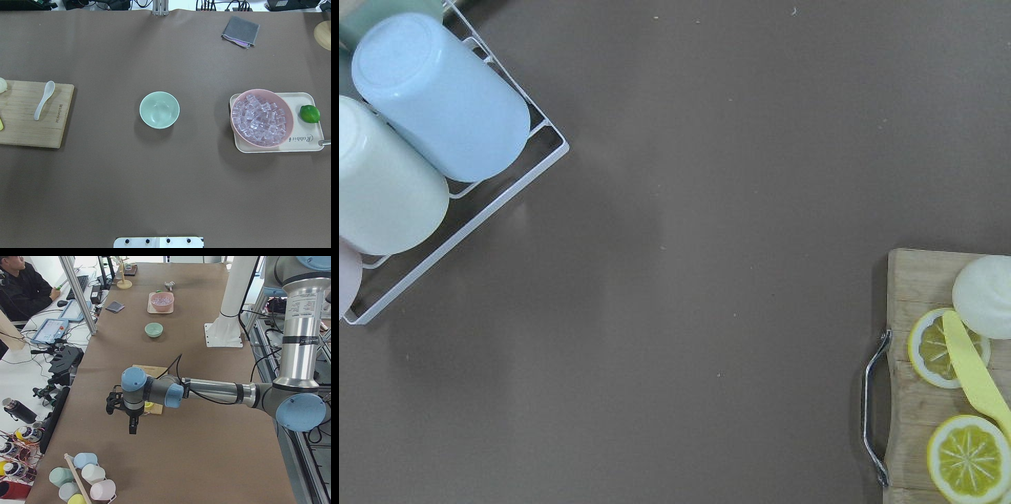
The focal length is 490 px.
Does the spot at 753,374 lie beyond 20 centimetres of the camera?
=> Yes
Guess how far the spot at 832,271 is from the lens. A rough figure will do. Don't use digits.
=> Thirty-seven centimetres
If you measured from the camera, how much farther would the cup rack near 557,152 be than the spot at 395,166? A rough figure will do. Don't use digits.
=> Twelve centimetres
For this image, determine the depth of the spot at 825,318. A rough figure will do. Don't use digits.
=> Thirty-seven centimetres
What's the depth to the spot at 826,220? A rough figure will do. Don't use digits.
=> Thirty-eight centimetres
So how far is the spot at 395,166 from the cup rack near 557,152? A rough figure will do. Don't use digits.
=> Fourteen centimetres
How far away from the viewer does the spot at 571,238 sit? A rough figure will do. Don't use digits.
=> Thirty-nine centimetres
